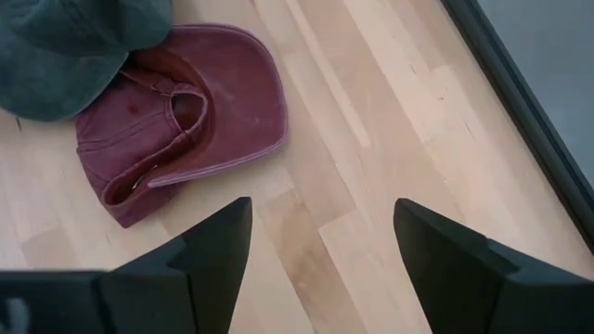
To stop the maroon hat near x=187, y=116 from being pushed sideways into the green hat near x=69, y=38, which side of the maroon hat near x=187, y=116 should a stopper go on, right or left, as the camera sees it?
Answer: left
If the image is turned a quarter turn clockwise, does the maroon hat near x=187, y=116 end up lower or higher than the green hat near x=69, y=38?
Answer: lower
